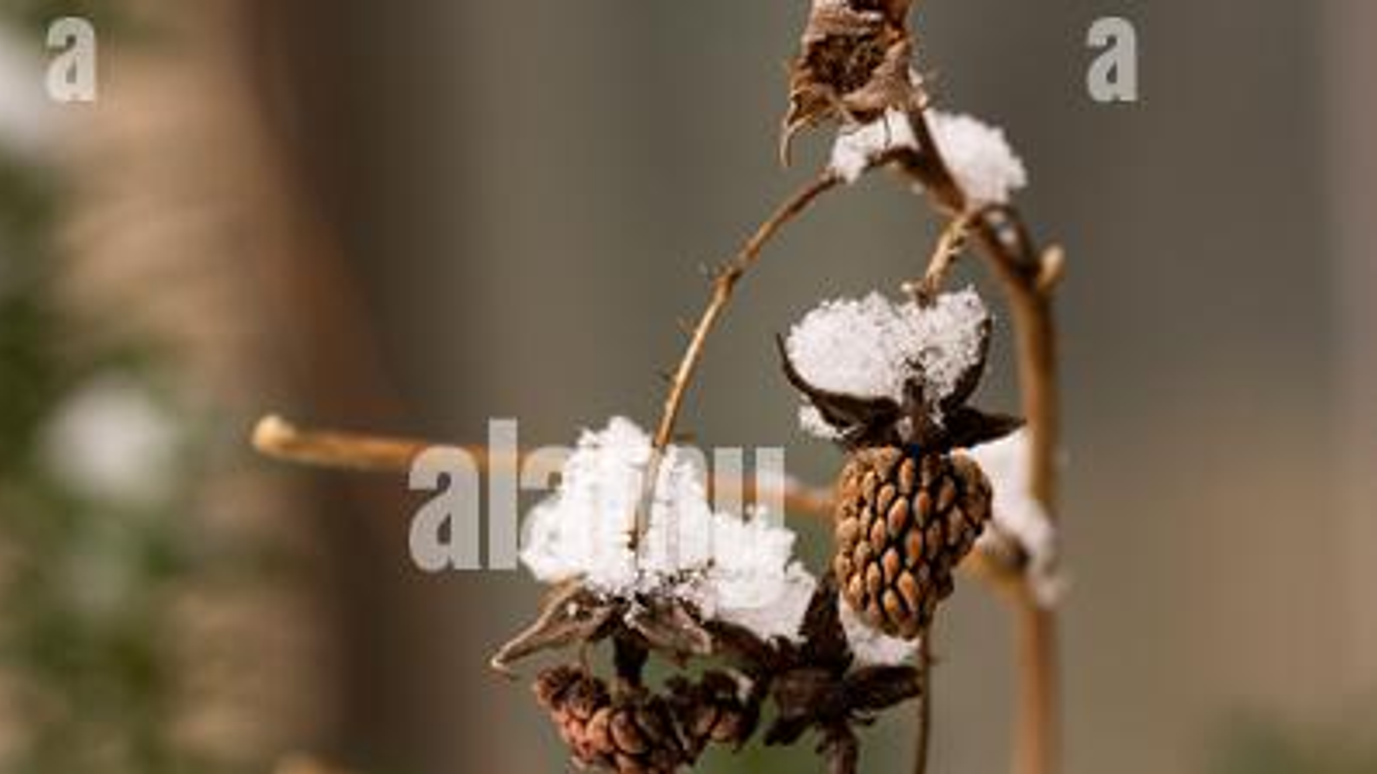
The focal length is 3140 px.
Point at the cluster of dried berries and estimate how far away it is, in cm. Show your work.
Pixel: (709, 695)
Opposite edges: (497, 664), (913, 695)
Size in the image = √((913 − 497)² + (695 − 664)²) = 417 px
True size ≈ 2.6 cm
Depth = focal length × true size / size in the image = 3140 × 2.6 / 417 = 19.6 cm
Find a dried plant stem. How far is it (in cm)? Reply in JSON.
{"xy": [1031, 612], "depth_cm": 22.7}
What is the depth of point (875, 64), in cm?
19.0
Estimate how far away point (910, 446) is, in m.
0.189
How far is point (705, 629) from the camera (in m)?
0.192
